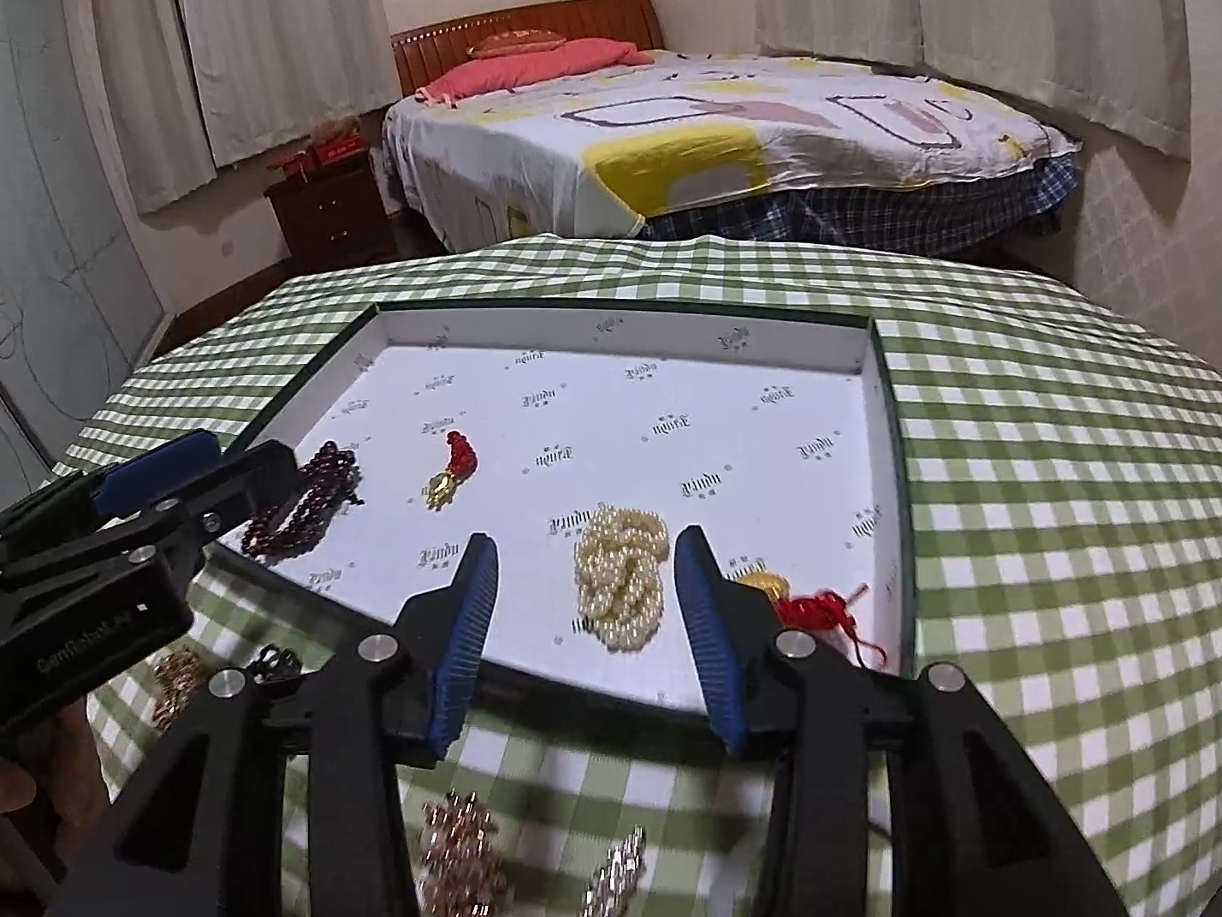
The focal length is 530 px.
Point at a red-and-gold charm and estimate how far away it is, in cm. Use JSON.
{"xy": [459, 470], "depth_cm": 24.6}
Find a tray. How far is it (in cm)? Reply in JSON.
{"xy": [754, 427], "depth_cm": 24.3}
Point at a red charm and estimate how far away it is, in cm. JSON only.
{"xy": [825, 609], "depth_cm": 15.1}
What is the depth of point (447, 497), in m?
0.242
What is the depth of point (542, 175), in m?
0.550
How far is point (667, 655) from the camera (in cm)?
16.7
